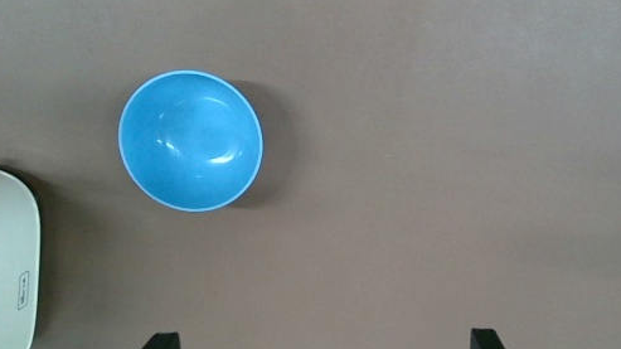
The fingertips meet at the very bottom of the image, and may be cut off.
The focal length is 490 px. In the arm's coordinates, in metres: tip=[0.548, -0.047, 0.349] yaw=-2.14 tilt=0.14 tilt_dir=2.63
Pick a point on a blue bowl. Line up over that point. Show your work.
Blue bowl: pixel (192, 136)
Where the gripper would land: (346, 138)
Error right in the image: about -0.159 m
Error up in the image: about 0.007 m
Image right, in the arm's axes = (cos(yaw), sin(yaw)) = (cos(-2.14), sin(-2.14)) = (-0.539, -0.842)
Image up, in the arm's axes = (-sin(yaw), cos(yaw)) = (0.842, -0.539)
Move = error right * image right + error up * image up = -0.159 * (-0.539, -0.842) + 0.007 * (0.842, -0.539) = (0.092, 0.130) m
Target = tip + move = (0.548, -0.047) + (0.092, 0.130) = (0.640, 0.083) m
Distance to move = sqrt(0.092^2 + 0.130^2) = 0.159 m
Lined up to begin with (within 0.02 m)? 0.159 >= 0.02, so no
